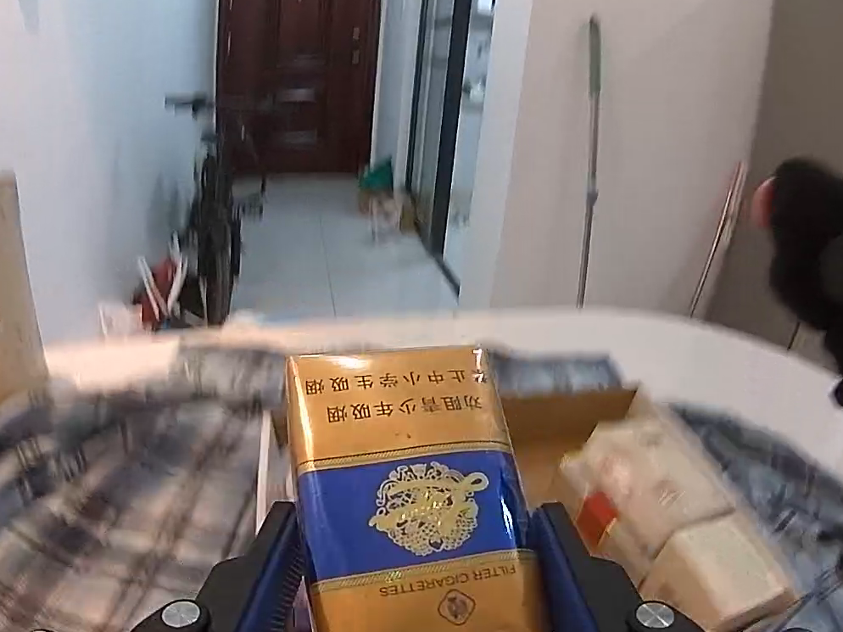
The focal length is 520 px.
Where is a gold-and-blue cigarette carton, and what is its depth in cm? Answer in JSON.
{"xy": [422, 573], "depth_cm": 9.7}
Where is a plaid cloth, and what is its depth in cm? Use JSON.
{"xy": [69, 516], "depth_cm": 23.1}
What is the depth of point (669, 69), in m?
1.298
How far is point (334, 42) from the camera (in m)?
3.287
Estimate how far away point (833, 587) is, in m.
0.229
